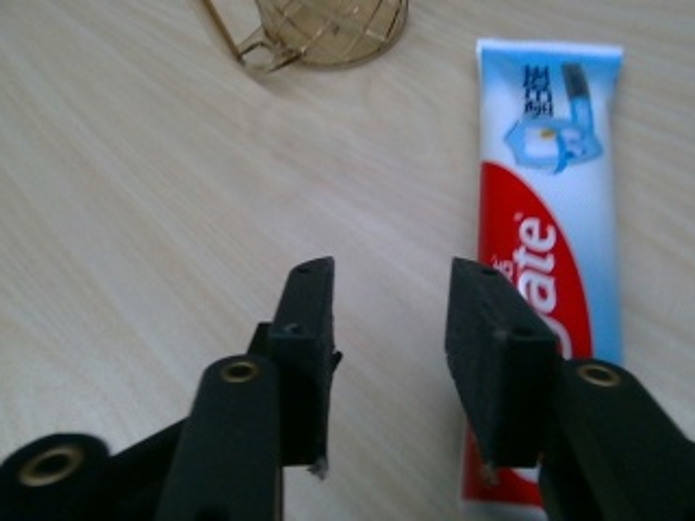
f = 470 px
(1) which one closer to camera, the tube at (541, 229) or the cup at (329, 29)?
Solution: The tube.
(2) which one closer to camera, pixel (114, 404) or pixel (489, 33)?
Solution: Pixel (114, 404).
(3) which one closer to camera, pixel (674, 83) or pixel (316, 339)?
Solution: Pixel (316, 339).
